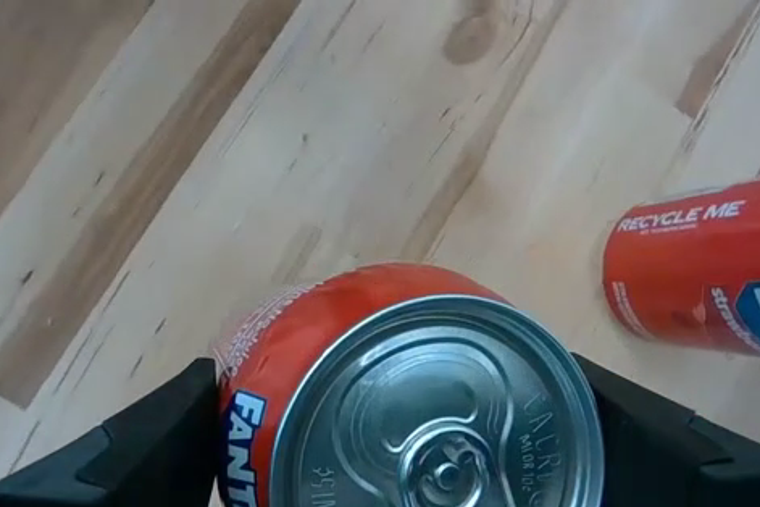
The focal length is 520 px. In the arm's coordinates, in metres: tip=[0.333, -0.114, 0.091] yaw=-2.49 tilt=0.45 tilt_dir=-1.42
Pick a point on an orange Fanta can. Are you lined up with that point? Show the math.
Orange Fanta can: at (412, 428)
Going straight down, the gripper lands at: (374, 386)
Gap right in the picture ≈ -0.002 m
Gap up in the picture ≈ -0.003 m
Picture right, in the arm's axes = (cos(yaw), sin(yaw)) = (cos(-2.49), sin(-2.49)) = (-0.795, -0.606)
Picture up, in the arm's axes = (-sin(yaw), cos(yaw)) = (0.606, -0.795)
Move = gap right × picture right + gap up × picture up = -0.002 × (-0.795, -0.606) + (-0.003) × (0.606, -0.795) = (0.000, 0.004) m
Goal = tip + move = (0.333, -0.114) + (0.000, 0.004) = (0.333, -0.110) m
Length of the move = √(0.000² + 0.004²) = 0.004 m
Lined up (within 0.02 m)? 0.004 < 0.02, so yes
